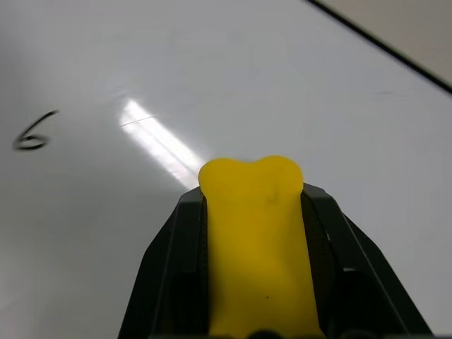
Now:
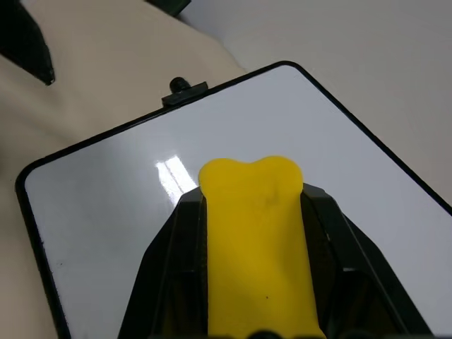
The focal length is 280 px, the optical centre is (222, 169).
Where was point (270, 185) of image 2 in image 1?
moved
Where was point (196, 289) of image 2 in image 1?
on the gripper
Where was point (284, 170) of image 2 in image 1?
moved
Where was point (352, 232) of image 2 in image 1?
on the gripper
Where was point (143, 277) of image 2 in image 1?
on the gripper
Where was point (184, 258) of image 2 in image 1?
on the gripper
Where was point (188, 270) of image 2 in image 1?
on the gripper
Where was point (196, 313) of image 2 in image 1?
on the gripper
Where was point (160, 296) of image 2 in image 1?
on the gripper
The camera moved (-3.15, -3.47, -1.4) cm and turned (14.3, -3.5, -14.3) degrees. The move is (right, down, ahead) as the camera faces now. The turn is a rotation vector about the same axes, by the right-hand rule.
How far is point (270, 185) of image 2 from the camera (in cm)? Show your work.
Match in image 1: it moved, so can't triangulate
Depth by eye: about 9.3 cm
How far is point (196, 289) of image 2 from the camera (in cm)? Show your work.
Match in image 1: it moves with the camera, so can't triangulate
Depth by eye: about 6.2 cm
